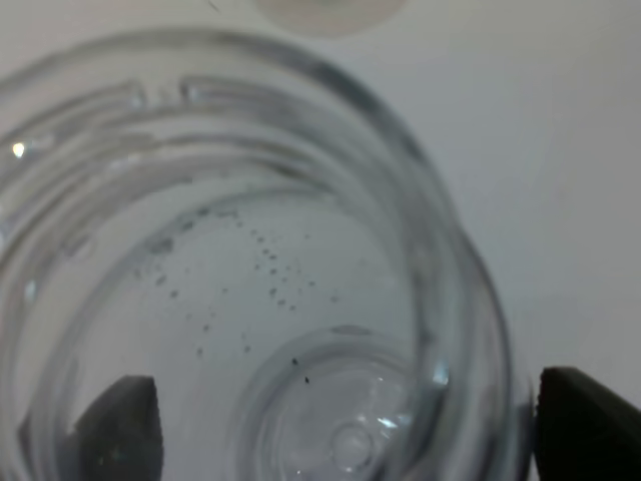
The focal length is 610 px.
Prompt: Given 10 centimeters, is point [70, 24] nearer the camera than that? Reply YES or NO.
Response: NO

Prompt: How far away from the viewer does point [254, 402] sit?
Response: 16 centimeters

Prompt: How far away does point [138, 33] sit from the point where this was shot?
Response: 22 centimeters

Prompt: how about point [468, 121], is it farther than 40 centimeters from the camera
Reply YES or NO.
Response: NO

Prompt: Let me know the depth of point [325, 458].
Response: 15 centimeters

